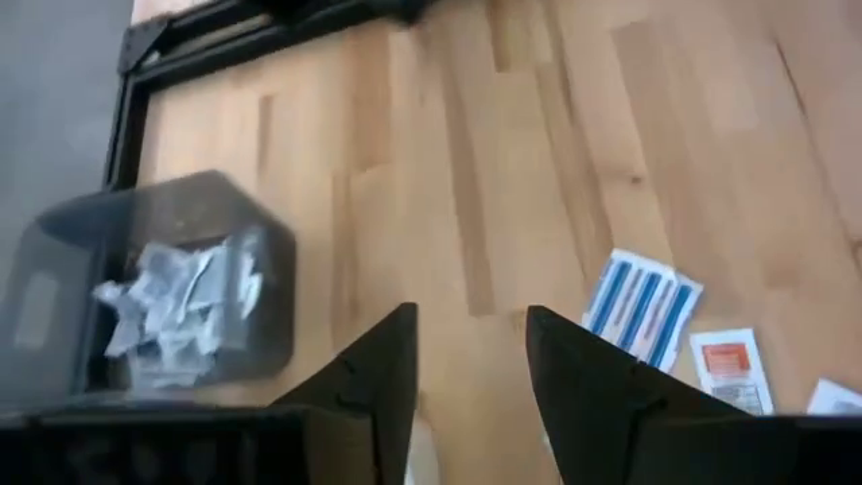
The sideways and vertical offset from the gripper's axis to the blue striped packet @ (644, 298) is 11.6 cm right and 6.4 cm down.
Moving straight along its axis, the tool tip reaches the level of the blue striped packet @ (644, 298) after 14.0 cm.
